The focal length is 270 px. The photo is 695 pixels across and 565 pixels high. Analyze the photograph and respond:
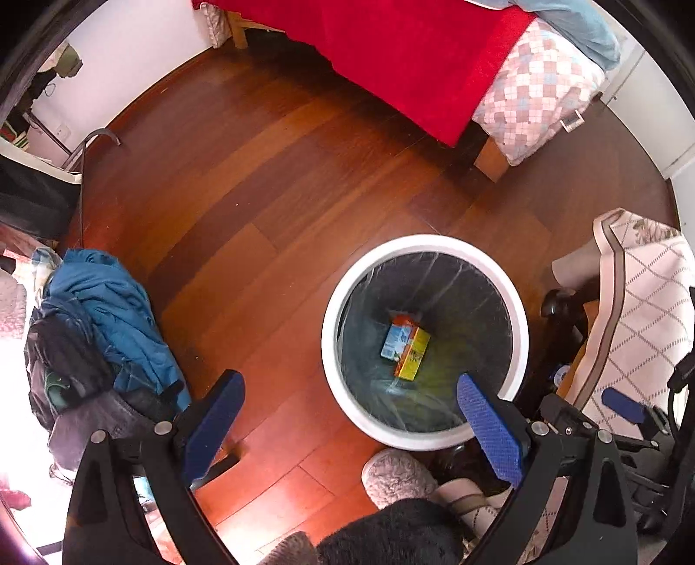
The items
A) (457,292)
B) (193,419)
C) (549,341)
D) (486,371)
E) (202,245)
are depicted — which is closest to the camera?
(193,419)

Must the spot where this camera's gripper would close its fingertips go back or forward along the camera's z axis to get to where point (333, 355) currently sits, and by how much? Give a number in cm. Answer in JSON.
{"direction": "forward", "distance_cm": 13.7}

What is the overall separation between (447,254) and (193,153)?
0.812 meters

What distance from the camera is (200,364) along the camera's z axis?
520 mm

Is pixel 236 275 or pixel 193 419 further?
pixel 236 275

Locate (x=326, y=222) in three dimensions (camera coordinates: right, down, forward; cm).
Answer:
(-5.3, -16.6, 59.4)

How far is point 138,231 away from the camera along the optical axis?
1.950 ft

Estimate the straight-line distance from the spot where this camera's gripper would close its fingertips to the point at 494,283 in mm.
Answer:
249

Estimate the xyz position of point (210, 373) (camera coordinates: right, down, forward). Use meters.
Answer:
(-0.308, 0.175, 0.517)

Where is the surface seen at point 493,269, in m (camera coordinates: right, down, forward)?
(0.174, -0.031, 0.289)

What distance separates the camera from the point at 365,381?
1.445 feet

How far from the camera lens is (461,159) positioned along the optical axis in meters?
0.645

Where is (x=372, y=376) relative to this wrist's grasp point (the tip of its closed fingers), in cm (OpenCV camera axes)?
(4.1, 11.6, 34.4)

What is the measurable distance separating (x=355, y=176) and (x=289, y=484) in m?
0.743

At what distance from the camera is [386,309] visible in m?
0.505

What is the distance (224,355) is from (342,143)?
0.616 meters

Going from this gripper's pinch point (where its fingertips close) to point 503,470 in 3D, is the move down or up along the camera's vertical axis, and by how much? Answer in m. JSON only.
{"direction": "down", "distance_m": 0.023}

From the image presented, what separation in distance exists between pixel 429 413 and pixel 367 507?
34.3 cm

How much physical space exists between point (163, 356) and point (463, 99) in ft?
2.707

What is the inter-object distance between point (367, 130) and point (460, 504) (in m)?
0.849

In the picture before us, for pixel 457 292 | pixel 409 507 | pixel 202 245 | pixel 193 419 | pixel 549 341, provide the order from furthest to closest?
pixel 202 245
pixel 549 341
pixel 457 292
pixel 409 507
pixel 193 419

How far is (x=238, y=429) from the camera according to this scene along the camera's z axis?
492 mm

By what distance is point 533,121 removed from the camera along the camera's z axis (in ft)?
1.112

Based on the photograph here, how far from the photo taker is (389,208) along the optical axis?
604mm

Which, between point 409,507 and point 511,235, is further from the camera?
point 511,235

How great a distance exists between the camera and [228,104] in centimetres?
70.5
